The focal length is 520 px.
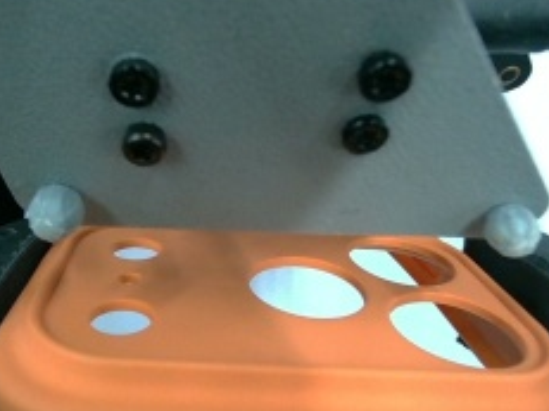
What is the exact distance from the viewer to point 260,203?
0.066m

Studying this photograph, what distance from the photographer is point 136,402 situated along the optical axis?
5.3cm

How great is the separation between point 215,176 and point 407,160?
0.075 ft

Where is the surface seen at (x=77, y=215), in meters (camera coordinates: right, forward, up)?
(-0.025, 0.062, -0.001)

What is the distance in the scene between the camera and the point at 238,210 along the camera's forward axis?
63 mm

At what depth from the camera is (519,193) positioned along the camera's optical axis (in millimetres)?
67

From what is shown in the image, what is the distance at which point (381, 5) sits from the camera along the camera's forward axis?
5.1cm

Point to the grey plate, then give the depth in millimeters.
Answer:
(222, 79), 54 millimeters

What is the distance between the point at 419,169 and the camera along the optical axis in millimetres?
64

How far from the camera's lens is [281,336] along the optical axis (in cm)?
6.6

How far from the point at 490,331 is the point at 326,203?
0.104 feet

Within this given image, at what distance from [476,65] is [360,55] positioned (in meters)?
0.012

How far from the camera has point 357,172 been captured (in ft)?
0.209

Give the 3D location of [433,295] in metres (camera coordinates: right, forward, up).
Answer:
(0.023, 0.079, -0.013)
